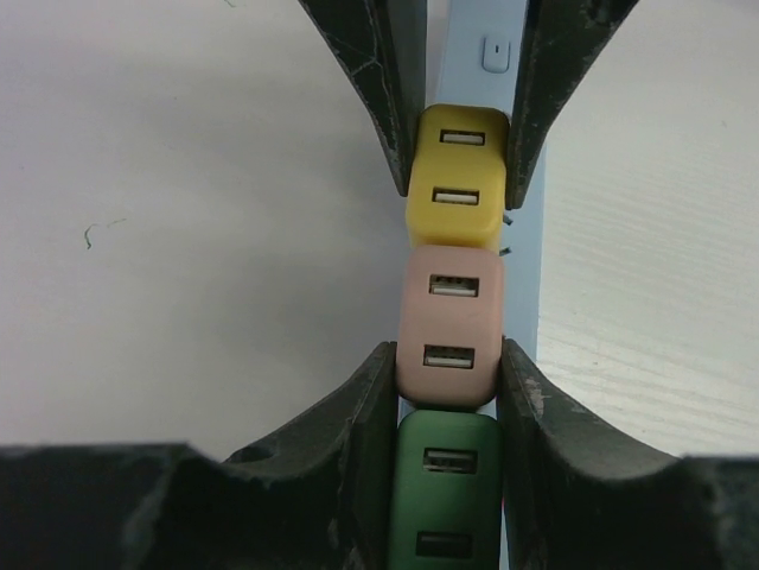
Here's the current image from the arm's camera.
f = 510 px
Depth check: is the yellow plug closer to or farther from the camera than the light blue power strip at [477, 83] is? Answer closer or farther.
closer
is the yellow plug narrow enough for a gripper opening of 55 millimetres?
Yes
